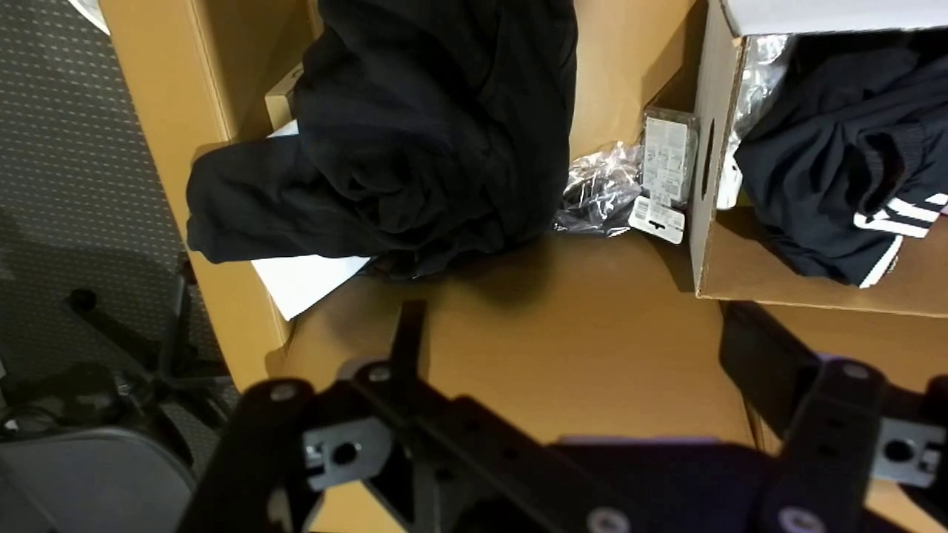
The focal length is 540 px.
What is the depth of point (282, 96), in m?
0.644
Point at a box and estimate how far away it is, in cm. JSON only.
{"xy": [738, 272], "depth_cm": 69.7}
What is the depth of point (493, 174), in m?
0.723
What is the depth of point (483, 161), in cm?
68.2
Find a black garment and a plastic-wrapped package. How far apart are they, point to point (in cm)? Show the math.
Black garment: pixel (840, 156), depth ≈ 53.6 cm
Plastic-wrapped package: pixel (603, 189), depth ≈ 79.4 cm
Difference across the image ≈ 17.3 cm
Depth difference = 79.4 - 53.6 = 25.8 cm
Straight-line distance = √(difference across the image² + depth difference²) = √(17.3² + 25.8²) = 31.1 cm
